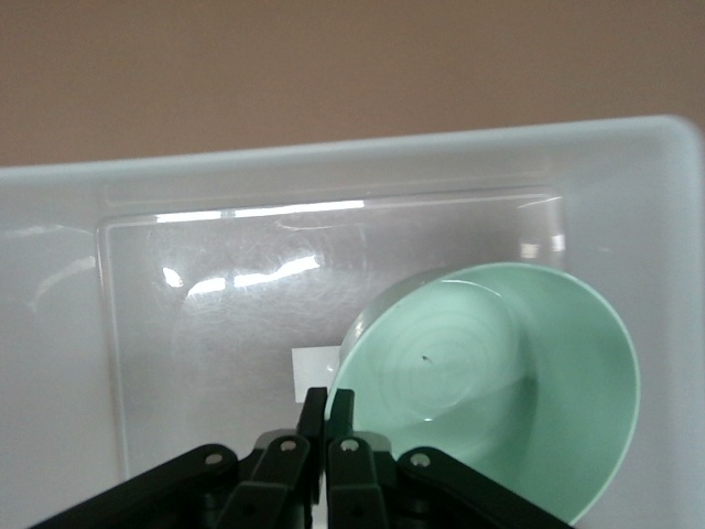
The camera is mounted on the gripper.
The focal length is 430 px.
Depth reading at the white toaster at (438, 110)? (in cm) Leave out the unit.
not found

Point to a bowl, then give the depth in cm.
(495, 375), 19.6 cm

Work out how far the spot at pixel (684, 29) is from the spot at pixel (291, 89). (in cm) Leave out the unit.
24.6

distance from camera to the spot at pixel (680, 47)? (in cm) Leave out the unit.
26.2

